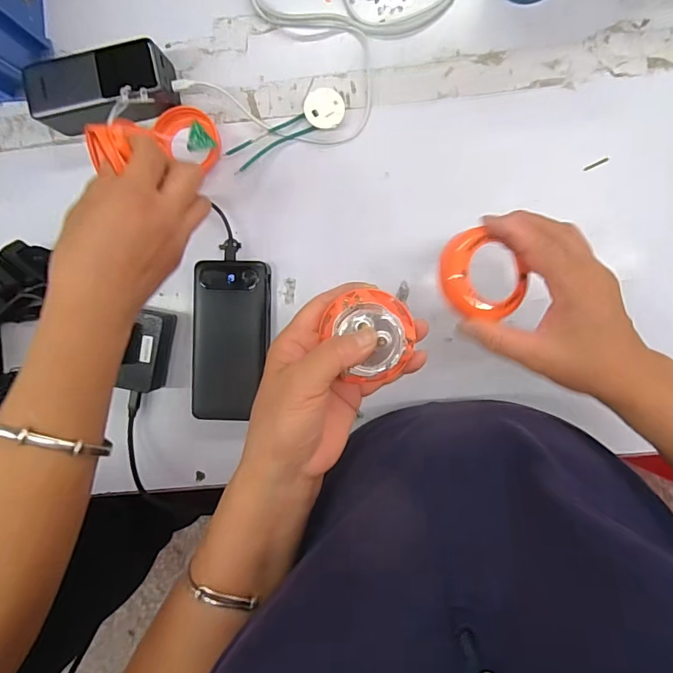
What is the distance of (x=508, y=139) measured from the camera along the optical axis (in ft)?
1.420

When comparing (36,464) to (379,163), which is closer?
(36,464)

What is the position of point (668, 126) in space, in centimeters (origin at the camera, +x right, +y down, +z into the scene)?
(32.6, -20.6, 41.7)

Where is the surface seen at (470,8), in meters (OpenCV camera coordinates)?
(0.136, -0.333, 0.428)

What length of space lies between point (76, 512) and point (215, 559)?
3.47 inches

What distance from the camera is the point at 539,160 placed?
43.2 cm

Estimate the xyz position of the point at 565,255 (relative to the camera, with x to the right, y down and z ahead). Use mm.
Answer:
(147, -52, 282)

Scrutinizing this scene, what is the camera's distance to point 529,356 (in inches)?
11.92

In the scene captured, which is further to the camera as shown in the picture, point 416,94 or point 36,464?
point 416,94

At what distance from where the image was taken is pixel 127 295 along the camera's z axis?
0.996 feet

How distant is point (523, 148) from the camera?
0.433m

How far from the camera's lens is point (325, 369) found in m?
0.274

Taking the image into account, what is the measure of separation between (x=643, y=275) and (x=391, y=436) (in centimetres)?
31.1

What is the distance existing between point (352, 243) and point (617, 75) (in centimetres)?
31.0

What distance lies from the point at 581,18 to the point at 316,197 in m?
0.321

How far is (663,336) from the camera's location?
1.428ft

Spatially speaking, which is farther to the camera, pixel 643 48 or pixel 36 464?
pixel 643 48

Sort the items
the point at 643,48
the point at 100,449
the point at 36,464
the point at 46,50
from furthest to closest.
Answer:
the point at 46,50 > the point at 643,48 > the point at 100,449 > the point at 36,464

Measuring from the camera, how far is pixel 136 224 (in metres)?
0.296

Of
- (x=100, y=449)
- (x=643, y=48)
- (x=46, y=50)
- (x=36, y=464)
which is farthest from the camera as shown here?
(x=46, y=50)

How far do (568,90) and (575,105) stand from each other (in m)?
0.016

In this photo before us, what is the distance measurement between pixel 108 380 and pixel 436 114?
38.0 cm

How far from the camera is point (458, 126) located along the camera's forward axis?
1.437ft
